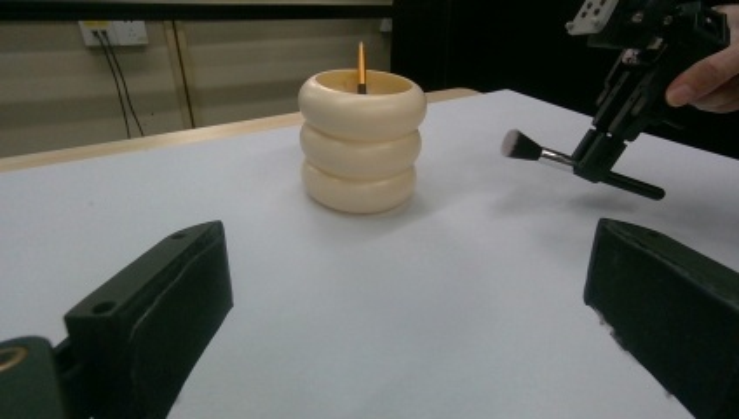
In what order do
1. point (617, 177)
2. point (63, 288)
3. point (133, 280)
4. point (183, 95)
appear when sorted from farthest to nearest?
point (183, 95) > point (617, 177) > point (63, 288) > point (133, 280)

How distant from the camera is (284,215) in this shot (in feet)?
1.014

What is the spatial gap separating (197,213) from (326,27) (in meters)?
1.521

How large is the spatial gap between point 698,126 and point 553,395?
102.4 centimetres

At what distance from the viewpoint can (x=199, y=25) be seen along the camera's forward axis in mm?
1315

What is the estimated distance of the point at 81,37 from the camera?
1122 millimetres

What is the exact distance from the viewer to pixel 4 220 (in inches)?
11.04

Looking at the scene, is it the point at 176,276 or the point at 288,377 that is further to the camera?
the point at 288,377

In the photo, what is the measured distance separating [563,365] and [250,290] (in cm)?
18.7

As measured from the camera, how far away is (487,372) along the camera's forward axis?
0.198 m

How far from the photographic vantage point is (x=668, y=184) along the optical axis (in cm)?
40.4

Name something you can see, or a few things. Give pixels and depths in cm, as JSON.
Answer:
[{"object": "brush", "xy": [541, 156], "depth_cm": 33.2}]

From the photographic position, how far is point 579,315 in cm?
23.7

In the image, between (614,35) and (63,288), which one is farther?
(614,35)

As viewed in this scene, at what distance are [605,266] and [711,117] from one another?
1100 mm

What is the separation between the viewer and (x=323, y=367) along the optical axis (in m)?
0.195

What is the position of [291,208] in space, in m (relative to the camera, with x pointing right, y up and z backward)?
(-0.065, 0.001, -0.318)

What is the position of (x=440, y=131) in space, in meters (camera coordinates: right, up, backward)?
(0.091, 0.101, -0.493)
